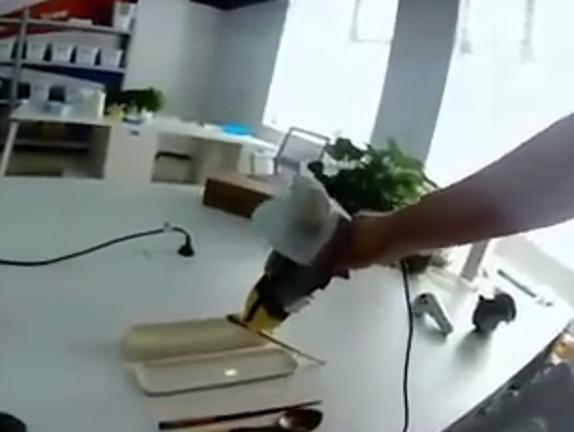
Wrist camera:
Q1. Between the point at [329, 96] and the point at [404, 27], which is nearer the lens?
A1. It's the point at [404, 27].

Q2. Where along the depth axis is the point at [426, 21], counting from the camera? Report lengths in m. Round it.
A2. Depth: 2.9 m.

Q3. How far is the point at [443, 49] from where the picture was taken? Report lengths in m. Round it.
A3. Close to 2.8 m.

Q4. How far is the point at [451, 106] from where the picture was taken? Report lengths in m. Round it.
A4. Estimated at 2.8 m.

Q5. Estimate the real-world distance between the point at [432, 51] and the point at [451, 106]. Report lengths in m. Round it.
A5. Roughly 0.5 m.

Q6. How far away does the point at [432, 51] sit from the point where this was shot? Report lengths in m. Round it.
A6. Estimated at 2.9 m.

Q7. From the camera, how far is the point at [400, 72]? Report lengths in m. Round it.
A7. 3.1 m, roughly.

